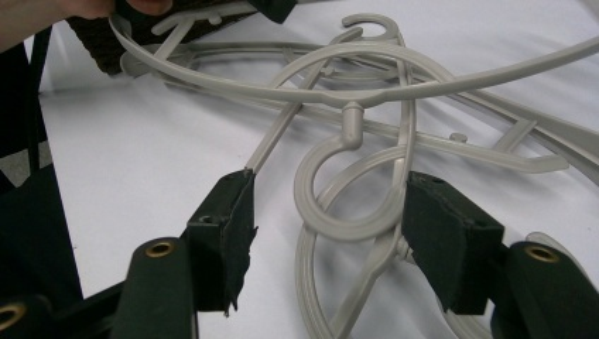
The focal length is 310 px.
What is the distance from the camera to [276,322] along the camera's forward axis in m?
0.164

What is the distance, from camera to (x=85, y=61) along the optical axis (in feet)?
1.224

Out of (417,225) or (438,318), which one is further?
(438,318)

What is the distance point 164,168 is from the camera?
0.244 meters

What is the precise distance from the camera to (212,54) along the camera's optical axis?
0.326m

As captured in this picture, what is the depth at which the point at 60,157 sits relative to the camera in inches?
10.74

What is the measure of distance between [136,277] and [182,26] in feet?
1.048

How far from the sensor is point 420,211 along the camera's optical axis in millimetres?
90

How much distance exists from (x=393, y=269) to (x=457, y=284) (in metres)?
0.105

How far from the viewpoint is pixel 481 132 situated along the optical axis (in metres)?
0.224

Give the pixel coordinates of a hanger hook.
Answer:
(305, 192)

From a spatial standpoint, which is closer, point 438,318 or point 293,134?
point 438,318

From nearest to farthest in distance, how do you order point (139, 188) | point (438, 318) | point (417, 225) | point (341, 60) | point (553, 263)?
point (553, 263) → point (417, 225) → point (438, 318) → point (139, 188) → point (341, 60)

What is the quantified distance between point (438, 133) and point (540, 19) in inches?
7.61

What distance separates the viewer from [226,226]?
0.233ft

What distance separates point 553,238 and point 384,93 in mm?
125

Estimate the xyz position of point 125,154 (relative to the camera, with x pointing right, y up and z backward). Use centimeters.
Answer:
(-14.9, 1.2, -26.1)

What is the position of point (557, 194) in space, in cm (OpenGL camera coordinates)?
(15.8, -1.5, -18.7)
